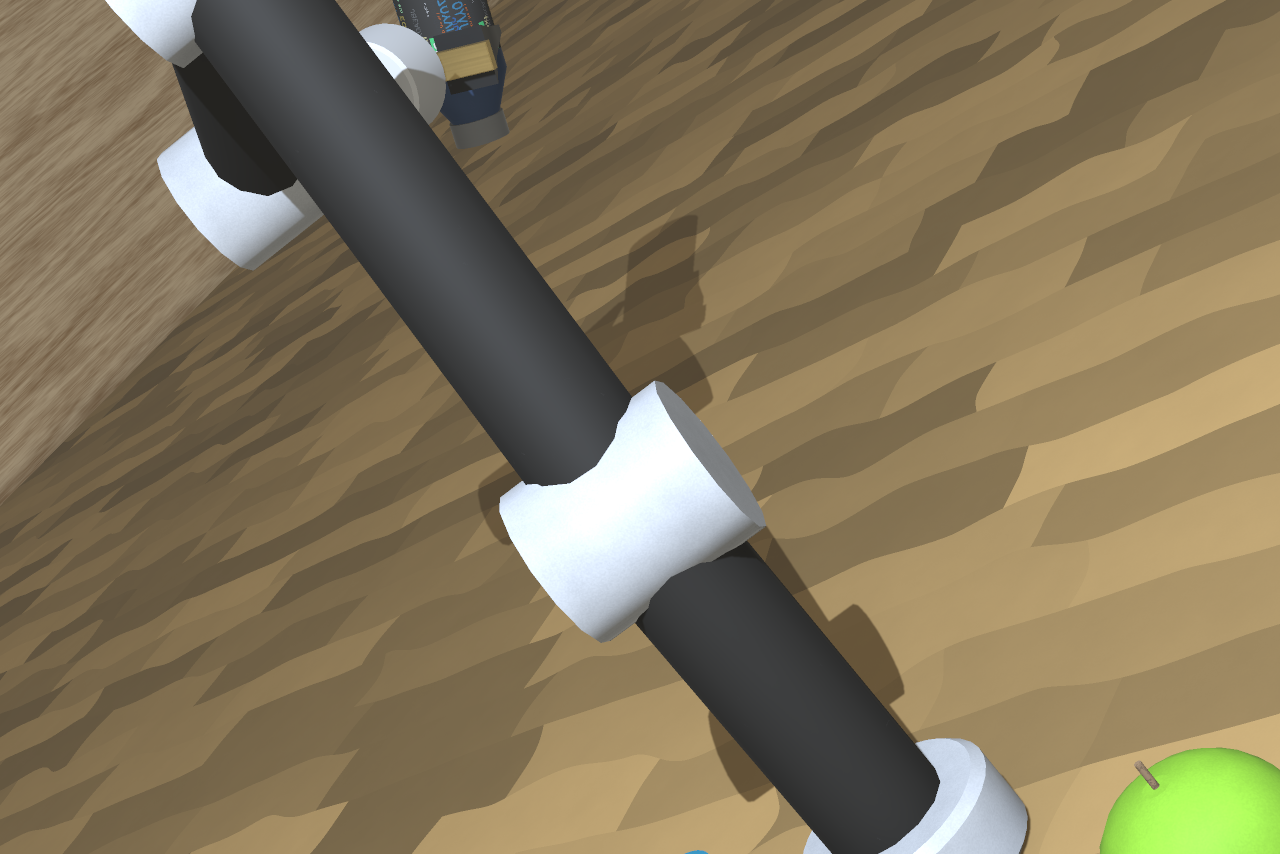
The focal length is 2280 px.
Is the distance from the camera to pixel (1113, 851) smaller than the distance from the camera to pixel (927, 824)?
A: No
B: Yes
B: Yes

Distance from camera: which is greater, pixel (228, 233) or pixel (1082, 852)?
A: pixel (228, 233)
B: pixel (1082, 852)
A: pixel (228, 233)

distance camera pixel (577, 321)
A: 33.7 cm
B: 198.8 cm
C: 110.1 cm
D: 60.9 cm
B: 198.8 cm

For this image, determine the depth of pixel (420, 100).
A: 158.3 cm
B: 109.9 cm
C: 76.3 cm
D: 228.1 cm
B: 109.9 cm

Roughly how far is pixel (420, 100) from pixel (228, 233) in the actual scene?
A: 3.9 cm
B: 6.2 cm
C: 9.8 cm
D: 15.5 cm
D: 15.5 cm

